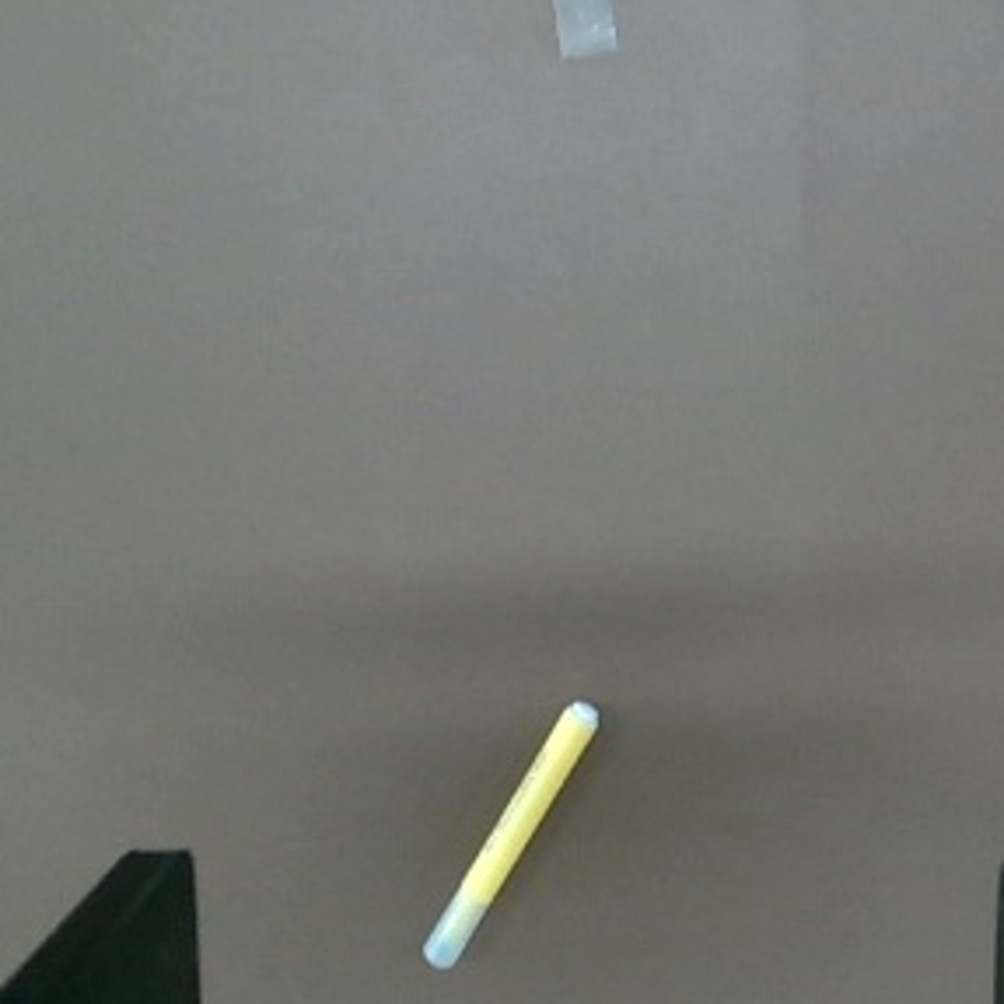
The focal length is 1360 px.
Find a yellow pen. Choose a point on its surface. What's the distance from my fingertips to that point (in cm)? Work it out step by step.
Where the fingertips would meet: at (601, 888), depth ≈ 16.4 cm
Yellow pen: at (571, 736), depth ≈ 58.2 cm
Ahead = object depth - fingertip depth = 58.2 - 16.4 = 41.8 cm
Right of the fingertips ≈ -3.9 cm
Down from the fingertips ≈ 9.3 cm
Straight-line distance = sqrt(ahead^2 + right^2 + down^2) = sqrt(41.8^2 + (-3.9)^2 + 9.3^2) = 43.0 cm
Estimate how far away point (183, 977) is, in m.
0.15
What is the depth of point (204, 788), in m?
0.59
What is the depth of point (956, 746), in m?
0.60
